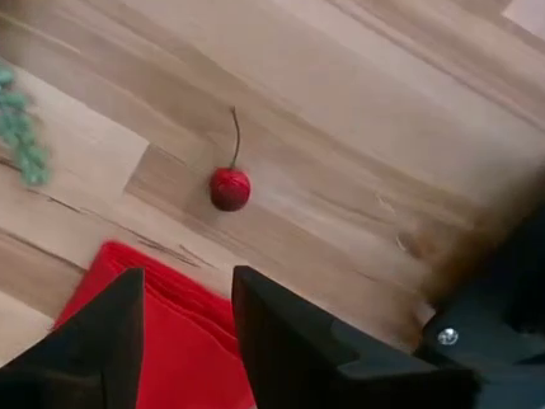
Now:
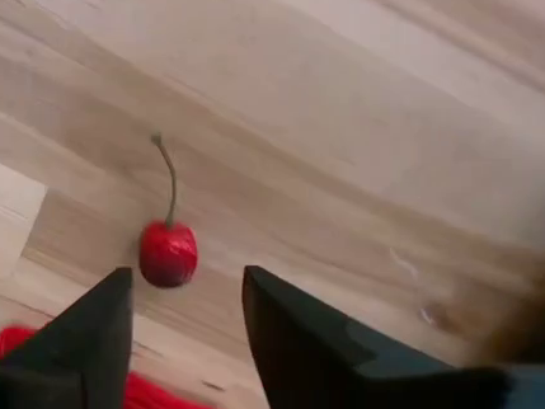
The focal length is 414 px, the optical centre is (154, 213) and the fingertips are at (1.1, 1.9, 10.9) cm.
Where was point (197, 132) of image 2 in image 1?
[255, 109]
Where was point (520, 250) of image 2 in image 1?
[464, 200]
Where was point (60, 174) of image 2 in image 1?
[158, 133]
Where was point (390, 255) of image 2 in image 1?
[376, 199]
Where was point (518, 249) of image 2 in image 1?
[463, 199]
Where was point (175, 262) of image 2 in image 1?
[237, 191]
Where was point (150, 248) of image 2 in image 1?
[220, 182]
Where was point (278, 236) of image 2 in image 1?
[303, 183]
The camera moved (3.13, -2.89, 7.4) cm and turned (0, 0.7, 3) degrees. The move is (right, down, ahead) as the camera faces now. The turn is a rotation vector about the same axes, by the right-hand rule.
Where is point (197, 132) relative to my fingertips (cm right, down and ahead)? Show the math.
Match in image 1: (255, 109)
Lens distortion: small
Without the rotation = (255, 109) rotated by (0, -0.7, -3) degrees = (244, 104)
Parallax in x = 244 - 197 = 47 px
Pixels from centre = 244 - 154 = 90 px
Depth = (focal length · move right - pixels from centre · move ahead) / parallax = (414 · 3.13 - 90 · 7.4) / 47 = (1295.82 - 666) / 47 = 629.82 / 47 = 13.4 cm
Right of the camera = (x - centre x) · depth / focal length = (197 - 154) · 13.4 / 414 = 1.4 cm
Down from the camera = (y - centre y) · depth / focal length = (132 - 213) · 13.4 / 414 = -2.6 cm
Offset = (right, down, depth) - fingertips = (1.4, -2.6, 13.4) - (1.1, 1.9, 10.9) = (0.3, -4.5, 2.5) cm
Would the fingertips close on that exact spot? no
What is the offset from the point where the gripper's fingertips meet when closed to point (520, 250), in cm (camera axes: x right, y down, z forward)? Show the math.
Match in image 1: (464, 200)
Lens distortion: small
Without the rotation = (464, 200) rotated by (0, -0.7, -3) degrees = (455, 184)
Parallax in y = 184 - 250 = -66 px
Pixels from centre = 184 - 213 = -29 px
Depth = (focal length · move down - pixels from centre · move ahead) / parallax = (414 · (-2.89) - (-29) · 7.4) / (-66) = (-1196.46 - (-214.6)) / (-66) = -981.86 / (-66) = 14.9 cm
Right of the camera = (x - centre x) · depth / focal length = (520 - 154) · 14.9 / 414 = 13.2 cm
Down from the camera = (y - centre y) · depth / focal length = (250 - 213) · 14.9 / 414 = 1.3 cm
Offset = (right, down, depth) - fingertips = (13.2, 1.3, 14.9) - (1.1, 1.9, 10.9) = (12.1, -0.6, 4.0) cm
Would the fingertips close on that exact spot? no
